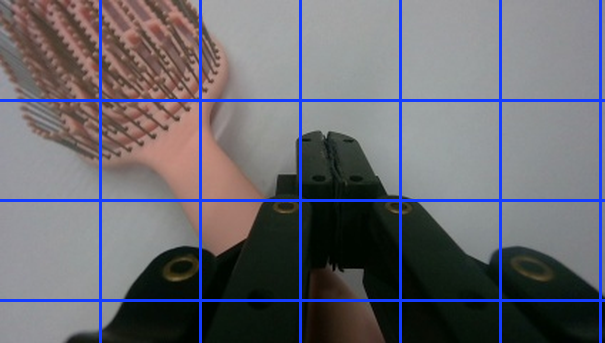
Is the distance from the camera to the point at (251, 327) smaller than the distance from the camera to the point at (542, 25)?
yes
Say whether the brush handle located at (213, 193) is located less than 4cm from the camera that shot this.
no
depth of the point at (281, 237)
The range from the camera to the point at (281, 237) is 6.7cm.
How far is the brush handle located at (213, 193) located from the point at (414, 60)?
The distance from the brush handle located at (213, 193) to the point at (414, 60) is 12.3cm.
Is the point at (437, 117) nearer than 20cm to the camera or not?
yes
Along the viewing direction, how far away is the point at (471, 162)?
The estimated depth of the point at (471, 162) from the camera is 14.5cm.
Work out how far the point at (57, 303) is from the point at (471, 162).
A straight line from the point at (57, 303) to the point at (471, 162) would be 20.4cm long.
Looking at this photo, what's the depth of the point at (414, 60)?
The point at (414, 60) lies at roughly 16.0cm from the camera.
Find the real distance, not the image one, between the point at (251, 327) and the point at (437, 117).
Taking depth into account, the point at (251, 327) and the point at (437, 117) are 13.8cm apart.
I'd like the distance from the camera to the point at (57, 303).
The camera is separated from the point at (57, 303) by 14.3cm.
